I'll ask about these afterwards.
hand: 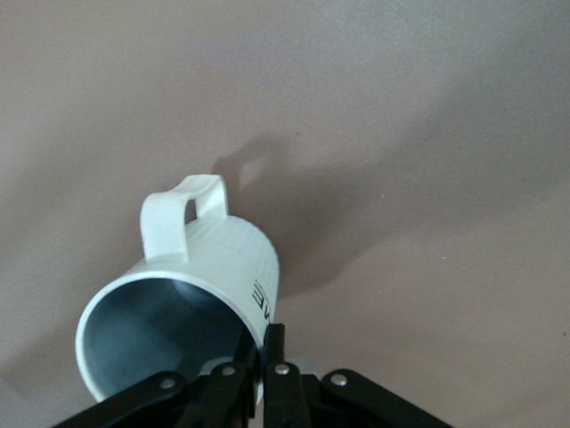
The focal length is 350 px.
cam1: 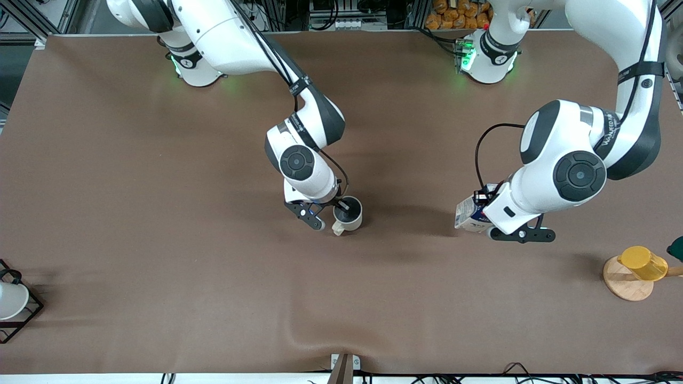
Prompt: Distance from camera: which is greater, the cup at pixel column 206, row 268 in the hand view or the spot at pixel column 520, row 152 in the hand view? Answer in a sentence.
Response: My answer is the spot at pixel column 520, row 152 in the hand view.

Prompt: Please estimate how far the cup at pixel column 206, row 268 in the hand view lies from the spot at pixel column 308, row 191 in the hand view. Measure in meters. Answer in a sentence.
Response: They're about 0.093 m apart.

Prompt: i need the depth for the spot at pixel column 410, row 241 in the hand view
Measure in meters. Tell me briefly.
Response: Approximately 0.216 m.

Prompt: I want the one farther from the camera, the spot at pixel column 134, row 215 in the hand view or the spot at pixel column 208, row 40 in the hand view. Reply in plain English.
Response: The spot at pixel column 134, row 215 in the hand view.

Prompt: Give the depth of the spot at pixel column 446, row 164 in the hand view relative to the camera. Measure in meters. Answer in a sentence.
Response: The spot at pixel column 446, row 164 in the hand view sits about 0.202 m away.

